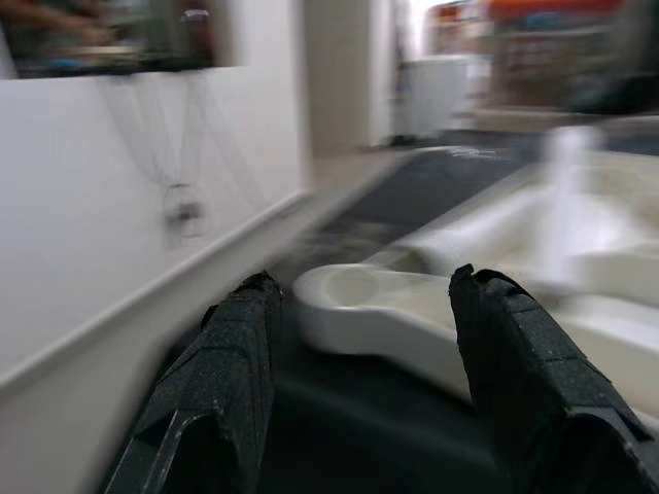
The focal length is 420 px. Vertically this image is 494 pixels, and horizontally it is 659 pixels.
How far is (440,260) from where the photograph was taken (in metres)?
0.271

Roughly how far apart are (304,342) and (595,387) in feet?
0.706

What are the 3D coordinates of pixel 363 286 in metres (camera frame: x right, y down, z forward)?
(0.020, 0.028, 0.273)

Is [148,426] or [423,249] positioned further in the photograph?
[423,249]

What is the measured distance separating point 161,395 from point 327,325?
18.8cm

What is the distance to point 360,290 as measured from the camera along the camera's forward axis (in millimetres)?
272

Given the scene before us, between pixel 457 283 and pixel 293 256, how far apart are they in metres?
0.279

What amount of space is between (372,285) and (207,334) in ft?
0.667

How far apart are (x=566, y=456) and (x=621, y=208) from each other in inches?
15.71

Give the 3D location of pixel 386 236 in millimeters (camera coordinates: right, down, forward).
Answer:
(52, -7, 409)

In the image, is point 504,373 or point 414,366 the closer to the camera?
point 504,373

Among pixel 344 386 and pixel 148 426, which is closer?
pixel 148 426

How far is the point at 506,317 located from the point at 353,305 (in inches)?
7.41

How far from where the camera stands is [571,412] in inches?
2.32

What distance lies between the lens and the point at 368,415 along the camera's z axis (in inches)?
8.45

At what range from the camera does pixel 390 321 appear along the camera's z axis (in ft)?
0.764

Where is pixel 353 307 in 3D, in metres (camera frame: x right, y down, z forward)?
(0.012, 0.037, 0.243)

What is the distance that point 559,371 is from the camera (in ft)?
0.211

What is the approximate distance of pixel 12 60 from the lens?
1002mm

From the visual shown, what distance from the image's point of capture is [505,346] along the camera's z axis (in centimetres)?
7.5

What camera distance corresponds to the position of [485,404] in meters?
0.082

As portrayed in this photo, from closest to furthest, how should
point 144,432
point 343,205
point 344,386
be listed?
point 144,432 < point 344,386 < point 343,205

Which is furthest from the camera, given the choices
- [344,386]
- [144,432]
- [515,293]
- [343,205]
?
[343,205]
